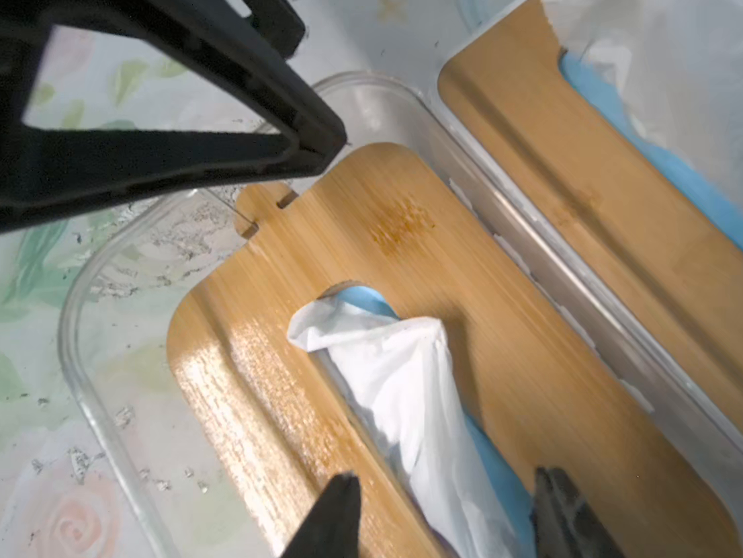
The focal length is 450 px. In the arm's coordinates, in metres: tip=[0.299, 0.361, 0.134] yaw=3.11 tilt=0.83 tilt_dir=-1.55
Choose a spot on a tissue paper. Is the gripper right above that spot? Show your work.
Tissue paper: pixel (397, 392)
Where the gripper would land: (445, 469)
Gap right in the image: about -0.015 m
Gap up in the image: about 0.020 m
Image right, in the arm's axes = (cos(yaw), sin(yaw)) = (cos(3.11), sin(3.11)) = (-1.000, 0.032)
Image up, in the arm's axes = (-sin(yaw), cos(yaw)) = (-0.032, -1.000)
Move = gap right * image right + gap up * image up = -0.015 * (-1.000, 0.032) + 0.020 * (-0.032, -1.000) = (0.014, -0.020) m
Target = tip + move = (0.299, 0.361) + (0.014, -0.020) = (0.313, 0.341) m
Distance to move = sqrt(0.014^2 + (-0.020)^2) = 0.024 m
Lined up (within 0.02 m)? 0.024 >= 0.02, so no
